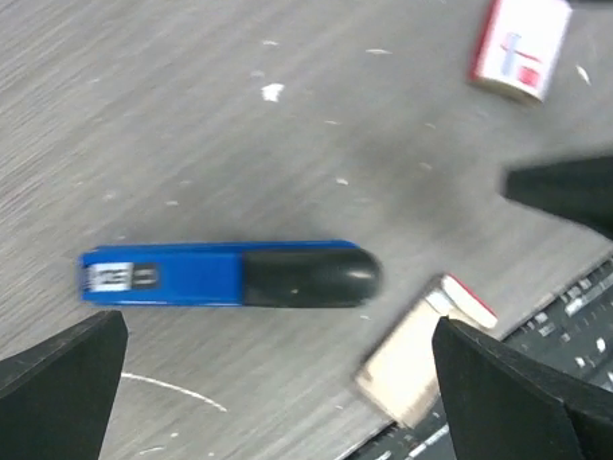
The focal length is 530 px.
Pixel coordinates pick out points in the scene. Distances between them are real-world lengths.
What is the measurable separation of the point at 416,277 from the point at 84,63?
21.8 cm

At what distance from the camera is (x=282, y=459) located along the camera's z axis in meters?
0.288

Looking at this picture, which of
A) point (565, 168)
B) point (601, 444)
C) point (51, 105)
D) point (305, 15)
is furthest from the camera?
point (305, 15)

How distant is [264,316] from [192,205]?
0.240 ft

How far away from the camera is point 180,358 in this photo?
284 millimetres

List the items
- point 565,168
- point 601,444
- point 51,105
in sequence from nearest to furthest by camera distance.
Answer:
point 601,444 < point 565,168 < point 51,105

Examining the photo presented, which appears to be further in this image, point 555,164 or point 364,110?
point 364,110

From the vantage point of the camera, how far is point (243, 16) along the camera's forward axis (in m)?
0.298

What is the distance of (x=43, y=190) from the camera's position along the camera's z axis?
0.279 metres

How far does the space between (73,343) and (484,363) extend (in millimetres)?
89

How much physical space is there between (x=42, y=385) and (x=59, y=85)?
0.762 ft

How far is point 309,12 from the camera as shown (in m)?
0.303

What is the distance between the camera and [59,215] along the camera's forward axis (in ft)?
0.918

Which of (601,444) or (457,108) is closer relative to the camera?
(601,444)

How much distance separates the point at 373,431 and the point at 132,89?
9.17 inches

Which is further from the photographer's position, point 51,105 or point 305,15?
point 305,15

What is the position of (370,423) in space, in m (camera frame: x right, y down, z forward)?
(0.036, 0.110, 0.295)

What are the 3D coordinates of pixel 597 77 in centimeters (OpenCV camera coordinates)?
(17.2, -9.0, 32.3)

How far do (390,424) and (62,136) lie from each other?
24.3cm

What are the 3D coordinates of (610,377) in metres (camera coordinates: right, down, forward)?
(0.181, 0.088, 0.313)

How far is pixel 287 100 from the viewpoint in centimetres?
29.9

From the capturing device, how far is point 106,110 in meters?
0.286

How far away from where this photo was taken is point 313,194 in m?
0.298
